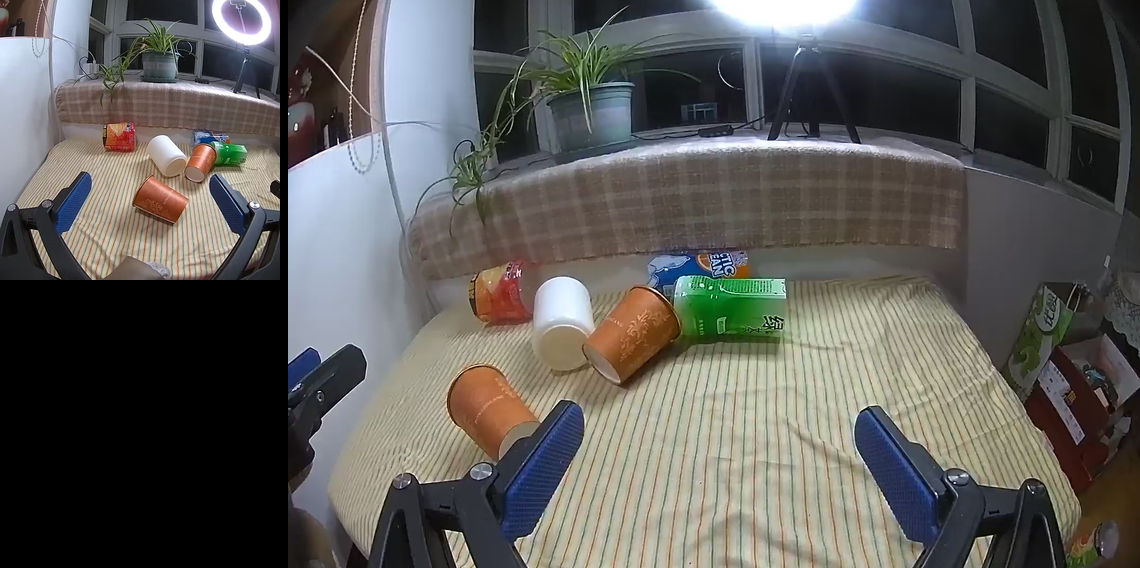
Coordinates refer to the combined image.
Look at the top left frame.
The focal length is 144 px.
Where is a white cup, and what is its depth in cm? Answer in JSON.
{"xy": [166, 154], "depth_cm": 32.8}
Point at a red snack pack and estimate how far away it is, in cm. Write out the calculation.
Pixel: (119, 137)
Edges: (102, 138), (134, 137)
Apparent size = sqrt((134 - 102)^2 + (138 - 137)^2) = 32 px
Real size ≈ 9.5 cm
Distance = focal length * real size / apparent size = 144 * 9.5 / 32 = 42.8 cm
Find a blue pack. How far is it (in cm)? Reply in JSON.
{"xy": [210, 136], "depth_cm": 42.7}
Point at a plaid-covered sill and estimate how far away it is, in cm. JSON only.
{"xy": [172, 104], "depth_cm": 43.1}
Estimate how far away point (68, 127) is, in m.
0.486
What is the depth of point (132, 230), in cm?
21.6
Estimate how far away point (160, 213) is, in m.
0.216
